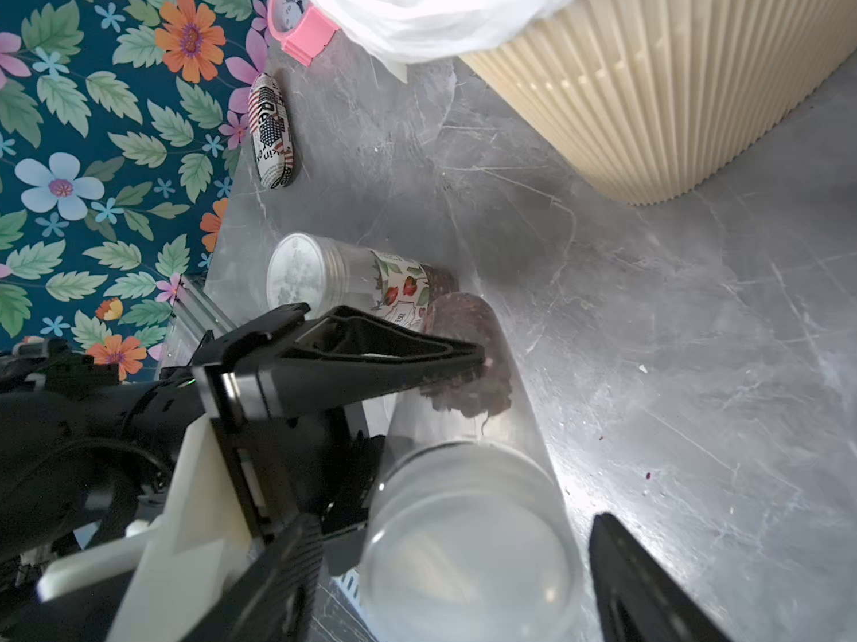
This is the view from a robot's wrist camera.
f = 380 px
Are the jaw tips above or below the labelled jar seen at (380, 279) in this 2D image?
below

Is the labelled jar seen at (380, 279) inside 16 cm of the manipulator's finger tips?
no

